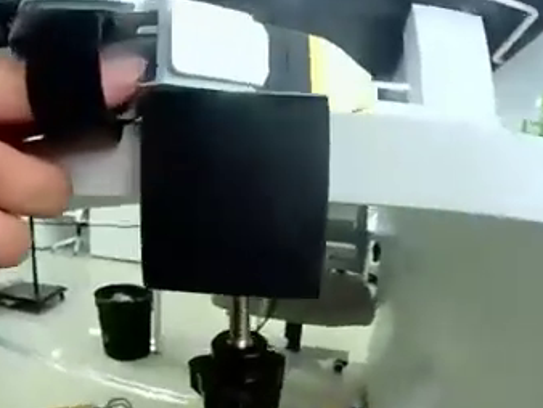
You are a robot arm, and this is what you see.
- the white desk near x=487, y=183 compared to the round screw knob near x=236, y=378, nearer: the white desk
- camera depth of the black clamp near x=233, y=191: 3.4 inches
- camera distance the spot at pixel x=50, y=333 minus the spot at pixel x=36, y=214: 48.4 inches
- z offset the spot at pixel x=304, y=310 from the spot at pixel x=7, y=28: 32.8 inches
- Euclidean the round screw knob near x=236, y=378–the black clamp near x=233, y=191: 2.4 inches
